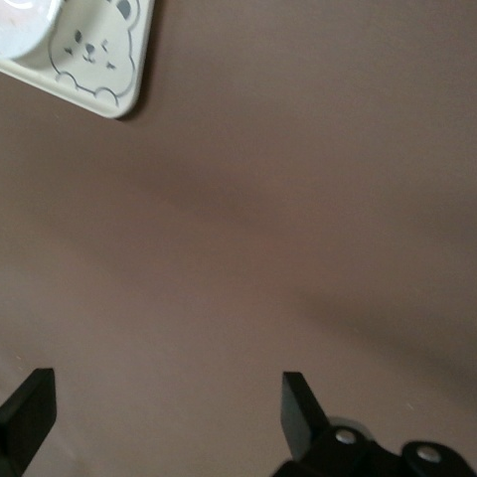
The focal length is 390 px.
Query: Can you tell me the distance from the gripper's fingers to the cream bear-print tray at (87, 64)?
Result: Roughly 32.9 cm.
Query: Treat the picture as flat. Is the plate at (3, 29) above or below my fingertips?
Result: In the picture, the plate at (3, 29) is above the fingertips.
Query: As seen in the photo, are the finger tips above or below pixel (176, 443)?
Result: In the photo, the finger tips are above pixel (176, 443).
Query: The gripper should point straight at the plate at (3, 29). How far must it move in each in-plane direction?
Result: 20.0 cm left and 26.1 cm up.
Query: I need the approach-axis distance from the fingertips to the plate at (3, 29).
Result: 29.0 cm or so.
